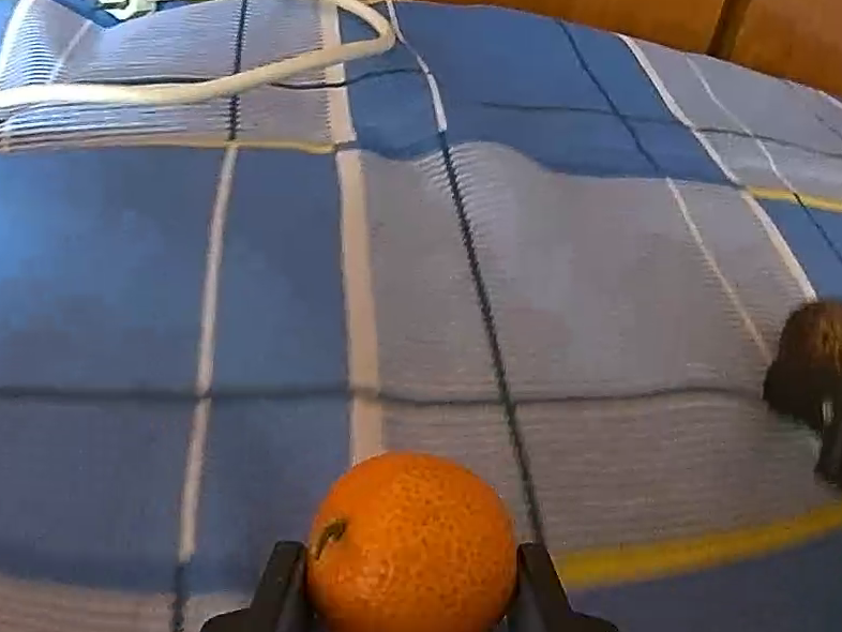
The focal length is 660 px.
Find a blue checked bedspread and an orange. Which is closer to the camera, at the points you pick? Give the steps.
Blue checked bedspread: pixel (111, 344), depth ~ 15.7 cm
Orange: pixel (409, 576), depth ~ 9.6 cm
Depths: 9.6 < 15.7
Closer: orange
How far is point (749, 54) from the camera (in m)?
0.375
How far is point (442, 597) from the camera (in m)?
0.096
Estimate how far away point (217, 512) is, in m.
0.135
